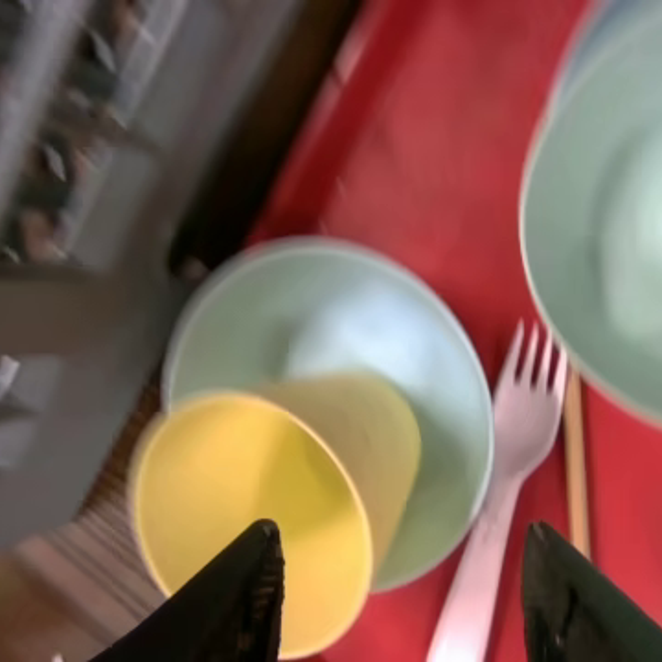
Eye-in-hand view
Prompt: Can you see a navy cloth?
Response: no

Prompt: Check whether the camera can see a pale mint-green bowl.
Response: yes

Prompt: How far would my fingertips travel in a straight line to get to the red plastic tray near column 416, row 157? I need it in centimeters.
Response: 16.3 centimetres

